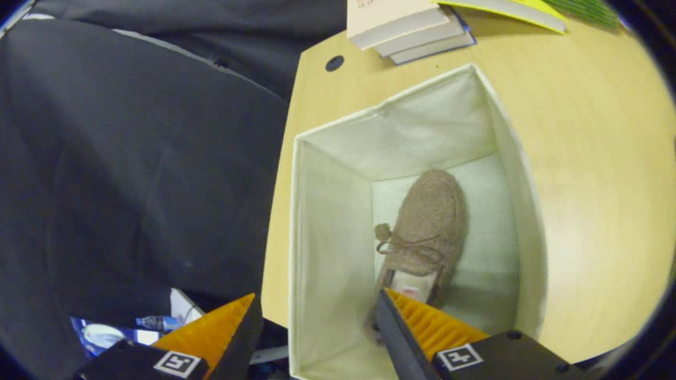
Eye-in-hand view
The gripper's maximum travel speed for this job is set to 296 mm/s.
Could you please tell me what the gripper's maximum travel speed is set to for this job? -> The maximum travel speed is set to 296 mm/s.
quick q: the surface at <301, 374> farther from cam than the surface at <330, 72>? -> No
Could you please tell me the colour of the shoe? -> Brown
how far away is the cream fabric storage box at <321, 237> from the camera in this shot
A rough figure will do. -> 26 cm
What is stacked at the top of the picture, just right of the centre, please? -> A stack of books
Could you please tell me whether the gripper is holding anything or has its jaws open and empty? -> The gripper's jaws are open and it doesn't appear to be holding anything.
